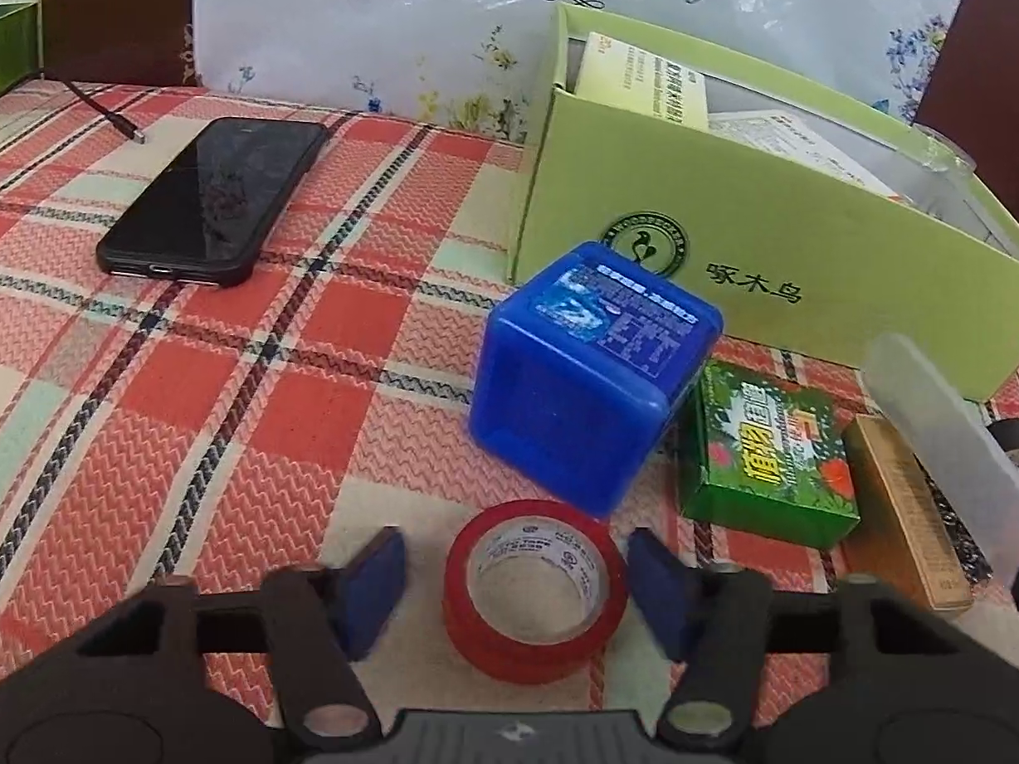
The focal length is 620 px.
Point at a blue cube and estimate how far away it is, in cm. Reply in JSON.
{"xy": [592, 377], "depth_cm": 15.2}
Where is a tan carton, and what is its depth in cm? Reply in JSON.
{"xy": [911, 509], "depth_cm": 17.4}
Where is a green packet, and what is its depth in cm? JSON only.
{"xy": [770, 468], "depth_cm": 18.6}
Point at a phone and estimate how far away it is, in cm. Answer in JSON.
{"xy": [214, 198], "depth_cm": 24.3}
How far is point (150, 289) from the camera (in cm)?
20.9
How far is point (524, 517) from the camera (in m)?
0.159
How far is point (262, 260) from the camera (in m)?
0.233
